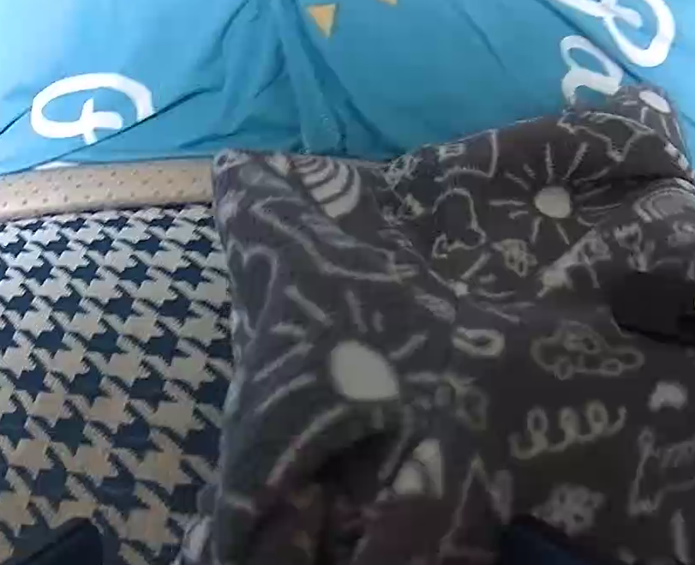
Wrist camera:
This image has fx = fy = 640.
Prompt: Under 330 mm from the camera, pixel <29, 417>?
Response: Yep

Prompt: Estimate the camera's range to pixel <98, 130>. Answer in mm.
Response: Around 330 mm

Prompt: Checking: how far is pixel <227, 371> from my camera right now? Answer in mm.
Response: Around 229 mm

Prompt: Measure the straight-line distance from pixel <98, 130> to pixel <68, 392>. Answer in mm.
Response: Around 171 mm

